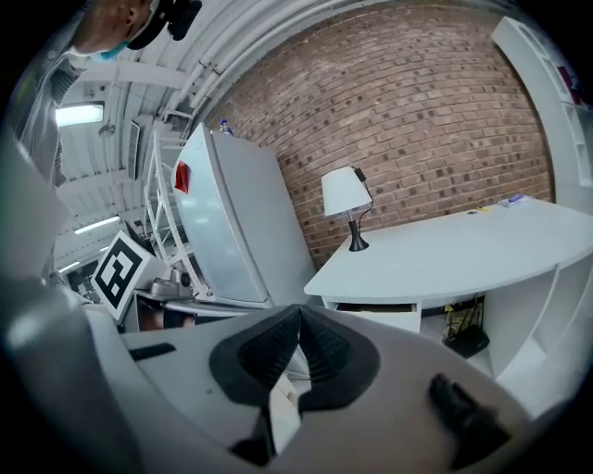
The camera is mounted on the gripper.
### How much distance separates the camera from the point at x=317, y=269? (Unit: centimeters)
115.0 centimeters

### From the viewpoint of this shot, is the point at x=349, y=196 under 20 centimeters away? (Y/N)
N

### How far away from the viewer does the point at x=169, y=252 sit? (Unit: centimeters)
138.0 centimeters

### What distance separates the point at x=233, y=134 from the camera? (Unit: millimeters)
1157 millimeters

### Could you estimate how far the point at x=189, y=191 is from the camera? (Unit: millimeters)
615 millimeters

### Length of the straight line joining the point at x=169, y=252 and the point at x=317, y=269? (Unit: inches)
70.1 inches

